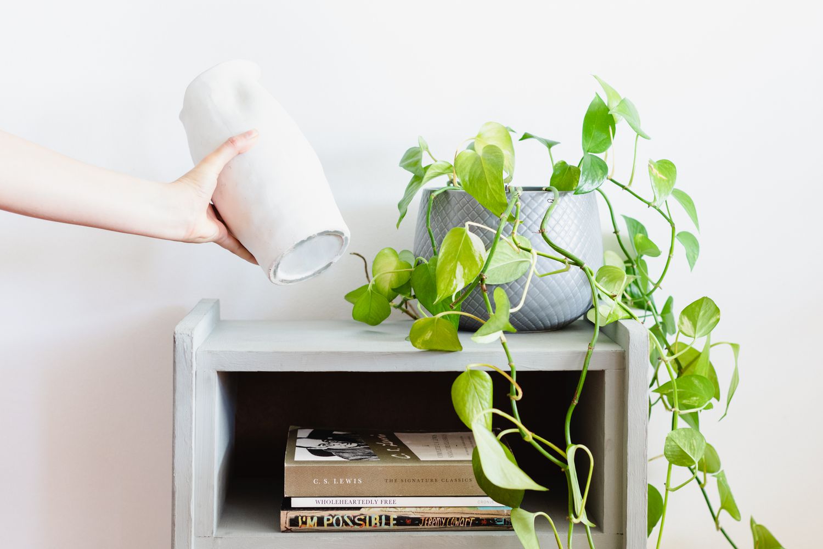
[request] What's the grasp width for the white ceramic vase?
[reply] 10.0cm
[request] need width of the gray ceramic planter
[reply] 18.0cm
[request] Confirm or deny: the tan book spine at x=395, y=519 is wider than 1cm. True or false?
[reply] true
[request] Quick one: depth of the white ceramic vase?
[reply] 82.8cm
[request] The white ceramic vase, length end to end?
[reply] 20.4cm
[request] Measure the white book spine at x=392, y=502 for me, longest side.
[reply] 20.5cm
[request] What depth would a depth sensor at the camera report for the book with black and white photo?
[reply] 92.4cm
